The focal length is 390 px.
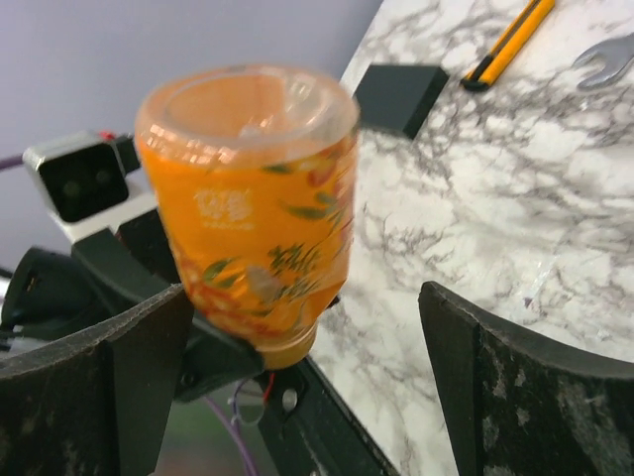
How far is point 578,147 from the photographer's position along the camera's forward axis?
14.15 inches

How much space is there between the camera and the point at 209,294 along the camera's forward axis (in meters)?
0.12

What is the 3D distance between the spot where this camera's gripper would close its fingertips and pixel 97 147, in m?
0.15

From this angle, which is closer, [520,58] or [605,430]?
[605,430]

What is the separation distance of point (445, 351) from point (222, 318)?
74 millimetres

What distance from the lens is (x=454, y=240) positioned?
42.7 centimetres

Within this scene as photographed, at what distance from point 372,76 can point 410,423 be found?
0.49 metres

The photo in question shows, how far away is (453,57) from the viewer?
52.8 cm

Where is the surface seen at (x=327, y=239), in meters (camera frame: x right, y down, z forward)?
(0.002, 0.000, 0.114)

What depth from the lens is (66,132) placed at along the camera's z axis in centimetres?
60.3

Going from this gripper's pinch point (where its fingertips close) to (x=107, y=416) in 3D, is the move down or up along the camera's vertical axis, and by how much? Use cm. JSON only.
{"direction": "down", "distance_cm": 2.1}

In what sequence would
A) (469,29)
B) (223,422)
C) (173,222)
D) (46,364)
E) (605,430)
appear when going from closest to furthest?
(605,430), (46,364), (173,222), (469,29), (223,422)

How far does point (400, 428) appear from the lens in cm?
39.7

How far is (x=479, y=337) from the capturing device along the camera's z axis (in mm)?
91

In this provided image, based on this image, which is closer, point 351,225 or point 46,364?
point 46,364

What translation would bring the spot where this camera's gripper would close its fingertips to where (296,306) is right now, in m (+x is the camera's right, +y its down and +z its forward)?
(-0.002, 0.002, -0.020)

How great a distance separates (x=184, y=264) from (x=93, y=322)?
0.19 meters

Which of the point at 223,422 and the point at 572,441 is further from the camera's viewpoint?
the point at 223,422

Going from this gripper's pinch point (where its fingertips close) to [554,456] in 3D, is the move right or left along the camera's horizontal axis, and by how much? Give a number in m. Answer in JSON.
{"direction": "right", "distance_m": 0.046}

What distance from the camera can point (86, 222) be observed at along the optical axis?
0.719ft

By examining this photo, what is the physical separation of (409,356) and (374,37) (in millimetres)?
566

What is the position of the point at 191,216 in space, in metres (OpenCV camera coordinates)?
(-0.033, -0.006, 0.099)

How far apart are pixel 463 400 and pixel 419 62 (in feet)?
1.89

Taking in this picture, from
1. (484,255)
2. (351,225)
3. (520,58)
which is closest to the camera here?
(351,225)

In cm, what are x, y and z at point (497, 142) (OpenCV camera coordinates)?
(19.7, -10.9, 42.7)

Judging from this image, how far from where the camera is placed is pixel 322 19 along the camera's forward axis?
2.380 ft

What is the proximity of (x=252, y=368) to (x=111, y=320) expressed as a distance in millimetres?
63
